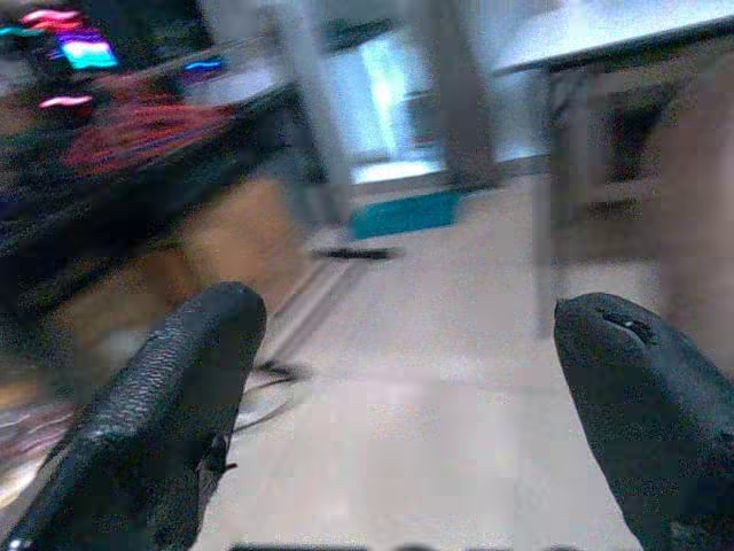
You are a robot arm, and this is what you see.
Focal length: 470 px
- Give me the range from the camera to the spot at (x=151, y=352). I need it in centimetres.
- 6.5 centimetres
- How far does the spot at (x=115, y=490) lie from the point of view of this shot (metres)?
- 0.058 metres
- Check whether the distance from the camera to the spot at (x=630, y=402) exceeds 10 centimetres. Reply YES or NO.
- NO
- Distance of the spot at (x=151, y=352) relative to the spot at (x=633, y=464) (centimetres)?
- 7.4 centimetres
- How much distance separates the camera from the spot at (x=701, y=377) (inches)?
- 2.5 inches
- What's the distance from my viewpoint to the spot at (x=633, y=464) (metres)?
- 0.073 metres
